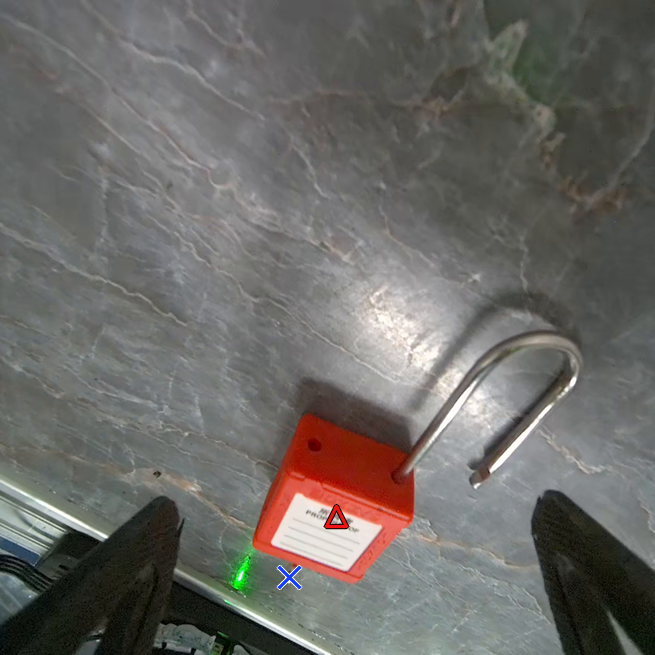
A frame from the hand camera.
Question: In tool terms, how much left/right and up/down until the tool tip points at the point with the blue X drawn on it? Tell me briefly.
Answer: I'd say 0.031 meters to the left and 0.102 meters down.

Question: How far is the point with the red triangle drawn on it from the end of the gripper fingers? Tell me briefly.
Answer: Estimated at 0.013 meters.

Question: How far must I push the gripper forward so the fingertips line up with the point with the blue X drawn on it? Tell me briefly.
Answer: Around 0.044 meters forward.

